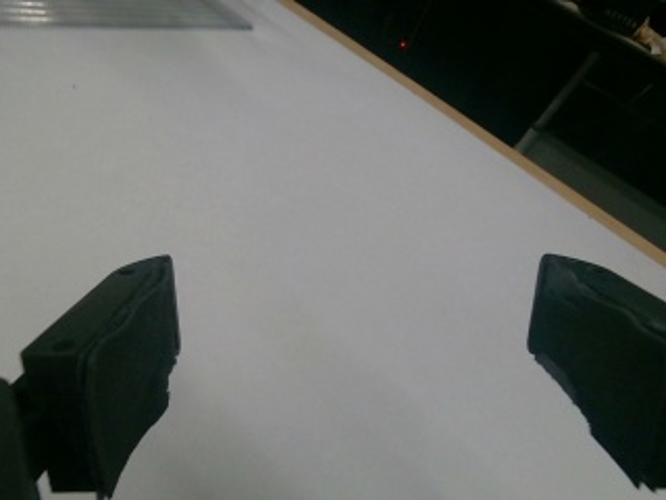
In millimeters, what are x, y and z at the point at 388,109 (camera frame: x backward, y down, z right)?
(-399, -123, 48)

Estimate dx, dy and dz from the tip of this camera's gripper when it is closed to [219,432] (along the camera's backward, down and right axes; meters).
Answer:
(-0.034, 0.053, -0.042)

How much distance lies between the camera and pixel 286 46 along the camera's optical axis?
412 mm

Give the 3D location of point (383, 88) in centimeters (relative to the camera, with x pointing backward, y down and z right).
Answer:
(-43.2, -15.4, 4.8)

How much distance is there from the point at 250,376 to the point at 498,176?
11.88 inches

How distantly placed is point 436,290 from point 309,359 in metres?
0.09

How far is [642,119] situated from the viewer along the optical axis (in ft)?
4.78

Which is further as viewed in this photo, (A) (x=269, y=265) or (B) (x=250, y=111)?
(B) (x=250, y=111)

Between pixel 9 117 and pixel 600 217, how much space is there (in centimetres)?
50.3

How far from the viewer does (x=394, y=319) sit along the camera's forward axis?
0.709 ft

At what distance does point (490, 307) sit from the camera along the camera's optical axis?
0.25 meters

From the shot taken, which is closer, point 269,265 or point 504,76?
point 269,265

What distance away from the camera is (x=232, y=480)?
13.8cm

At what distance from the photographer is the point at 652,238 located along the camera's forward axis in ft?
5.05

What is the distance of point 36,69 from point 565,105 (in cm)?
163.1

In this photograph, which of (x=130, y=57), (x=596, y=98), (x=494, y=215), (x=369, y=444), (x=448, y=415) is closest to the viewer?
(x=369, y=444)

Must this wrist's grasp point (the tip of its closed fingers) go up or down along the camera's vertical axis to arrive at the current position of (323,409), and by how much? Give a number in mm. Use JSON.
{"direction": "down", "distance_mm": 53}

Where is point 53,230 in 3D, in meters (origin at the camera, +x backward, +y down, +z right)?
(-0.174, -0.008, -0.111)

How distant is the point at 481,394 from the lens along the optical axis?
20.5cm

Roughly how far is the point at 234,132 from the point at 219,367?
16.3 cm

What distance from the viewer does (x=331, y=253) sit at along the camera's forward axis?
232mm

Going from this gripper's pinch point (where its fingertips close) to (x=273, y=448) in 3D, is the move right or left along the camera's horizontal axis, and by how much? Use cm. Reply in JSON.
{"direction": "left", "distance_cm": 2.4}

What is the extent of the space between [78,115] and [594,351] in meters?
0.25

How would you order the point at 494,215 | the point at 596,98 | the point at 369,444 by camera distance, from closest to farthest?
the point at 369,444 → the point at 494,215 → the point at 596,98

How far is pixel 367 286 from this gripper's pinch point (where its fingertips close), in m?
0.11

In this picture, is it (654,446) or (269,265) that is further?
(269,265)

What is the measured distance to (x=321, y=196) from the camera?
264mm
